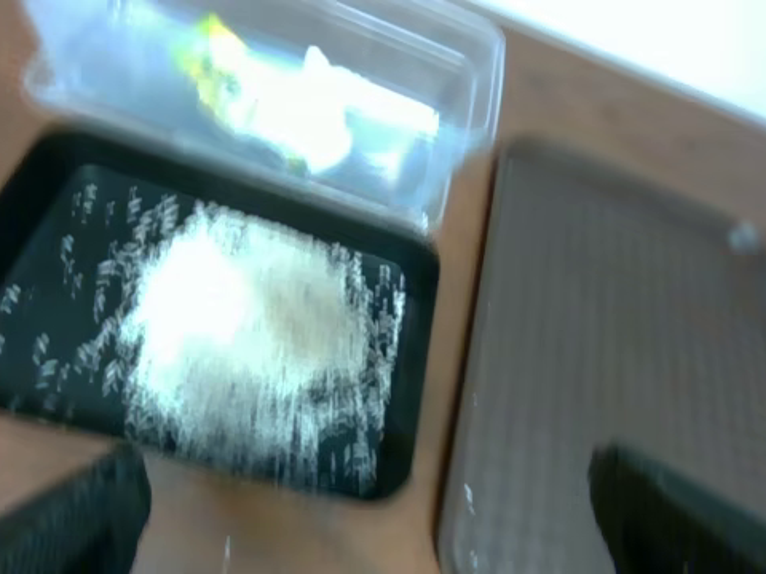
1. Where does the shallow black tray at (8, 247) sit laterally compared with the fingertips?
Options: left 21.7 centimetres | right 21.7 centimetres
left 21.7 centimetres
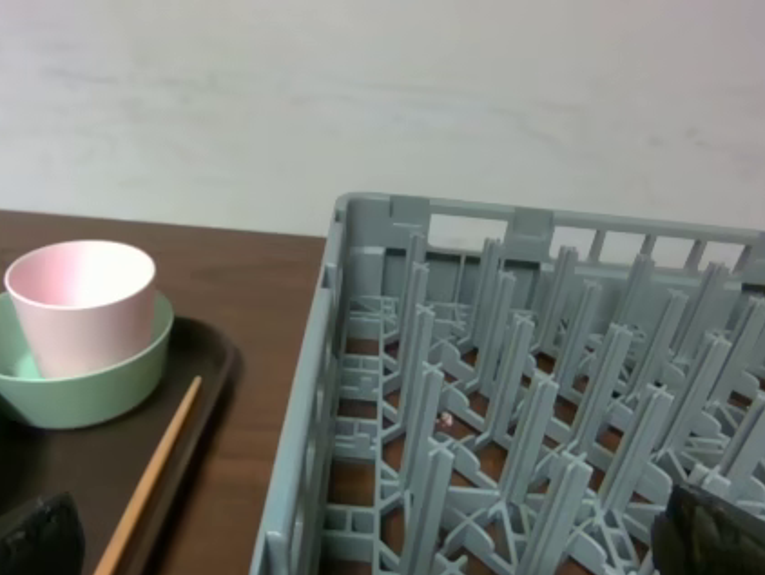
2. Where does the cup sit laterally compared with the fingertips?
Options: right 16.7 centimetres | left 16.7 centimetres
left 16.7 centimetres
